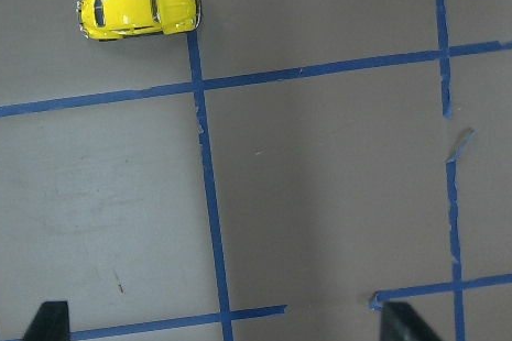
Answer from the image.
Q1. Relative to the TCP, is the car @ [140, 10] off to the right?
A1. no

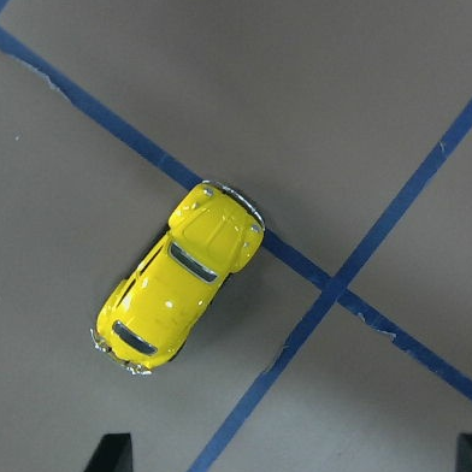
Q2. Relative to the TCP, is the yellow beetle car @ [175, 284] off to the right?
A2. no

